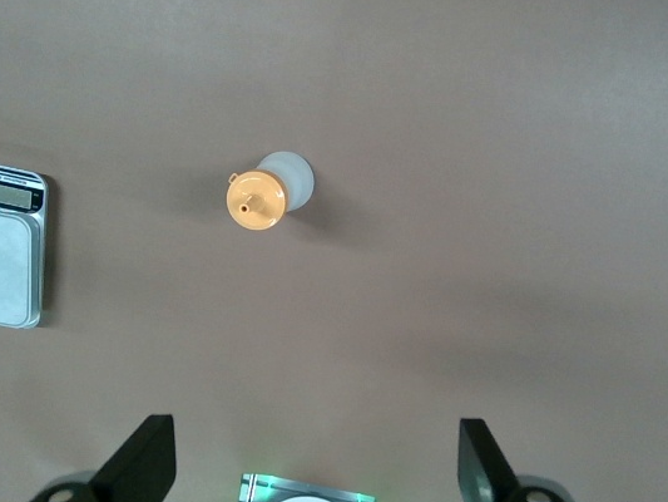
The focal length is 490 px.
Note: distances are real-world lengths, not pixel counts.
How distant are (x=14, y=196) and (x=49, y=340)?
0.650 feet

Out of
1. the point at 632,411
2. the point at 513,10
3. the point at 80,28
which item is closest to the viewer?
the point at 513,10

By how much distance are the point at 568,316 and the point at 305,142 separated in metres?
0.395

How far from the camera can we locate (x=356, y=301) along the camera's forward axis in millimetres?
618

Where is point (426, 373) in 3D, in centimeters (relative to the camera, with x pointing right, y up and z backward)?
(12.3, -16.2, -63.7)

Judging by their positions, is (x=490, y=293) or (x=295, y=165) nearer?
(x=295, y=165)

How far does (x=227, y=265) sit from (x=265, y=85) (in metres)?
0.222

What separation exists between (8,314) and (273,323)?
32.8cm

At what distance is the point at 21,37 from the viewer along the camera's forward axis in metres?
0.565

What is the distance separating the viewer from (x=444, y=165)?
22.34 inches

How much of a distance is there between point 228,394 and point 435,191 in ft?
1.265

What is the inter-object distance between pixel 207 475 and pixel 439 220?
1.601ft

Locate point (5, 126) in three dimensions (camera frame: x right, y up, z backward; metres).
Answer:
(-0.393, 0.149, -0.591)

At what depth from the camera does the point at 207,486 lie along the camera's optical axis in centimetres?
70.5

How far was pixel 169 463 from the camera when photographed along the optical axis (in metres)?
0.149

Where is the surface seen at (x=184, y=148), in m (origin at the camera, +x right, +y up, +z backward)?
(-0.177, 0.122, -0.584)

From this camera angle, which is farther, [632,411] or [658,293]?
[632,411]

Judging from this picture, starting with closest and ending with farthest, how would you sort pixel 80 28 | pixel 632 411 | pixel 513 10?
pixel 513 10
pixel 80 28
pixel 632 411

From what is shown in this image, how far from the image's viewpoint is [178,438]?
68.7 cm

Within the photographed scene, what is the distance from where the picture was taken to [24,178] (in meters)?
0.586

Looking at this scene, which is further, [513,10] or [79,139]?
[79,139]

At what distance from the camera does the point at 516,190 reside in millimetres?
569

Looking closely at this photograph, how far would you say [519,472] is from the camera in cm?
66.6
